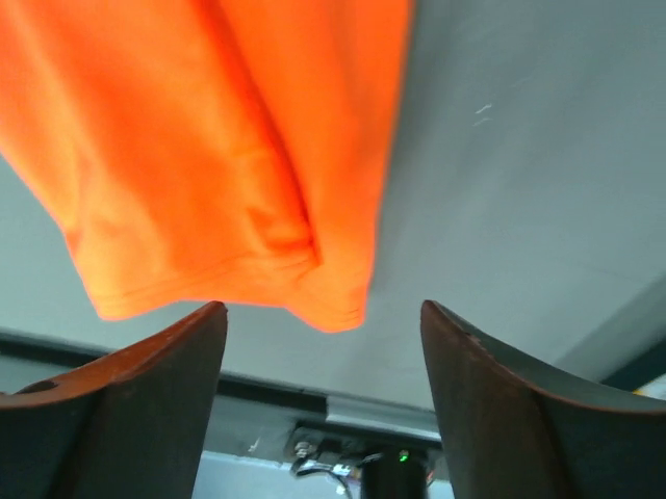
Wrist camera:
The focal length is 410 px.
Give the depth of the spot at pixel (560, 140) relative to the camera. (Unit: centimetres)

17.0 centimetres

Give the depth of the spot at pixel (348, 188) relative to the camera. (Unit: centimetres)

16.9 centimetres

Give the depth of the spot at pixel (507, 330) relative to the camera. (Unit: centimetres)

26.0 centimetres

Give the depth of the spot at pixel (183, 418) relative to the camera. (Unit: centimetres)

10.3 centimetres

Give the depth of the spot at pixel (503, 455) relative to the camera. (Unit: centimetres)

7.9 centimetres

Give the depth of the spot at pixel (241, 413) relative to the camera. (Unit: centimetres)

34.1 centimetres

